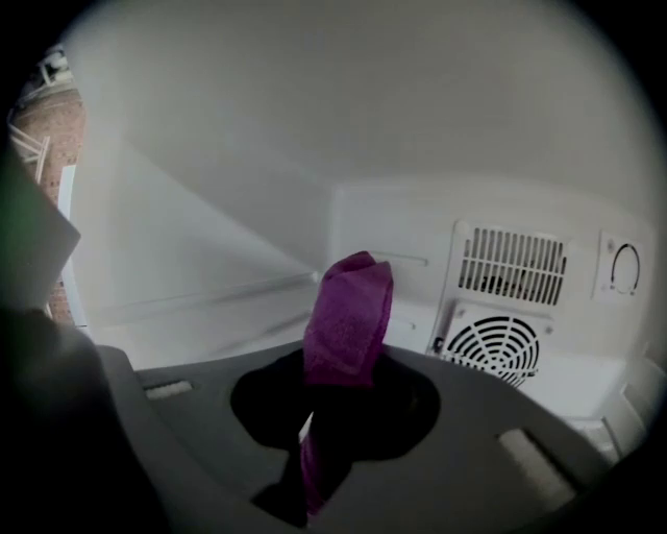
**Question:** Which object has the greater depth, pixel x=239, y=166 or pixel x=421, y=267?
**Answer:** pixel x=421, y=267

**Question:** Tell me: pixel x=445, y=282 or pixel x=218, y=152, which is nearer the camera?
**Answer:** pixel x=218, y=152

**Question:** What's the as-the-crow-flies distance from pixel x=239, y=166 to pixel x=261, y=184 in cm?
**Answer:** 2.0 cm

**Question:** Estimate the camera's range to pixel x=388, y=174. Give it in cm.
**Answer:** 11.2 cm

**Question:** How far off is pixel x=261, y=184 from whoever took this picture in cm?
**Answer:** 10.1 cm

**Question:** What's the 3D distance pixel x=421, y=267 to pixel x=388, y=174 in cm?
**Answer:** 8.0 cm

